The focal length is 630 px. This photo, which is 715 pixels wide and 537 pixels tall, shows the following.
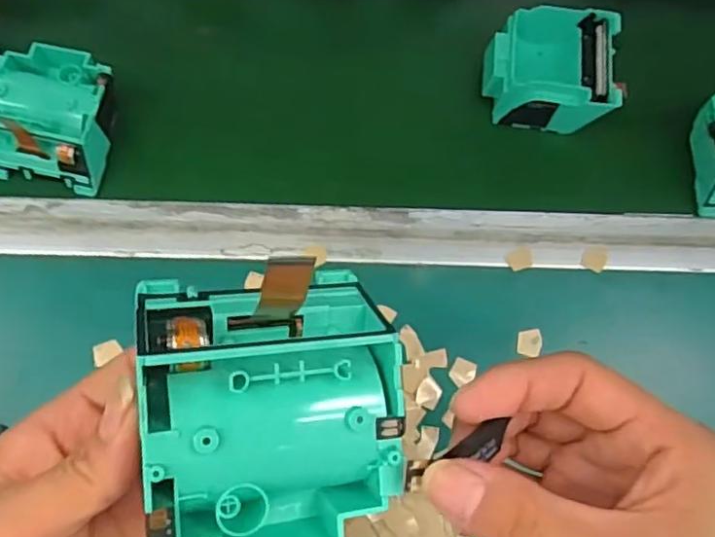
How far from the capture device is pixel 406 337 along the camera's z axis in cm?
37.2

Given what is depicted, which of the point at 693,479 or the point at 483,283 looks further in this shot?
the point at 483,283

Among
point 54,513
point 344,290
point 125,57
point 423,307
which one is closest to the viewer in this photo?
point 54,513

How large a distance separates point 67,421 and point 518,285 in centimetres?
27.6

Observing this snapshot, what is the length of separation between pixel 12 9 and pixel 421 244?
13.35 inches

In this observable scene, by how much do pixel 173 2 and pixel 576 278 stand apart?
0.337 meters

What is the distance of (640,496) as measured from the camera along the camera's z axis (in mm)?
176

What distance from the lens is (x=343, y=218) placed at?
0.398 m

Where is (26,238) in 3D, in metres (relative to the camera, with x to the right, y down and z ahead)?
(-0.203, -0.018, 0.385)

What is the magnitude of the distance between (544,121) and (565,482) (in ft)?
0.900

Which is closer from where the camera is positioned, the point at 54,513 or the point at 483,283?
the point at 54,513

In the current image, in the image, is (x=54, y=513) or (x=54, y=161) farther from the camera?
(x=54, y=161)

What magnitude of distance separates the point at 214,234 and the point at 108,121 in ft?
0.336

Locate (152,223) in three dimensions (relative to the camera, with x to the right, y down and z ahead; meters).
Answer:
(-0.126, -0.028, 0.386)

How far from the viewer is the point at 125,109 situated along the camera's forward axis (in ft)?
1.470

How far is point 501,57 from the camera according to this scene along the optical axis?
0.416 metres

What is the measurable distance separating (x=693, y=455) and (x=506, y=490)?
55 mm

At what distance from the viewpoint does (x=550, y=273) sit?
1.291ft

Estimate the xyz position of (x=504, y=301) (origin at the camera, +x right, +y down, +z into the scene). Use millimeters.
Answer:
(91, 20, 388)

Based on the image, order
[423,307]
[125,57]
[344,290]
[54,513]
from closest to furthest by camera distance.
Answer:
[54,513], [344,290], [423,307], [125,57]

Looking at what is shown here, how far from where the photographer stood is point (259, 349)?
0.171m

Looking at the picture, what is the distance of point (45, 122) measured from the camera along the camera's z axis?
1.250ft

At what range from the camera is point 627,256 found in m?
0.395
